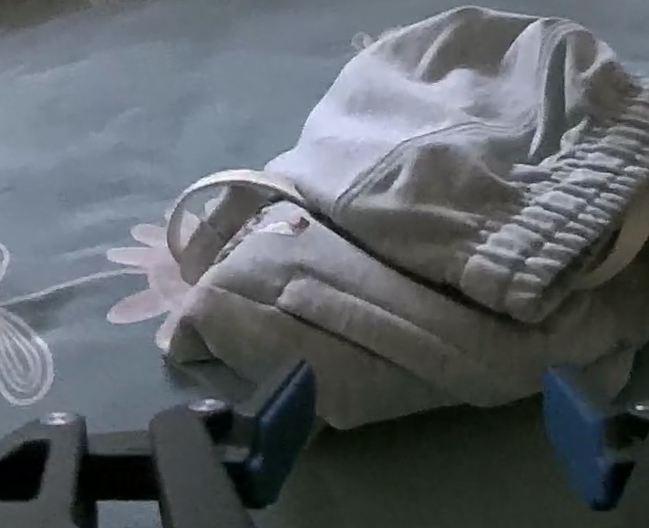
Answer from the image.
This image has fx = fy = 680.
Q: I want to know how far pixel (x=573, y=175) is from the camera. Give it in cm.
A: 22.7 cm
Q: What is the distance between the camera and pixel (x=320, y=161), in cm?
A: 27.4 cm
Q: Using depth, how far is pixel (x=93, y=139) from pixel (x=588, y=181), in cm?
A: 35.1 cm
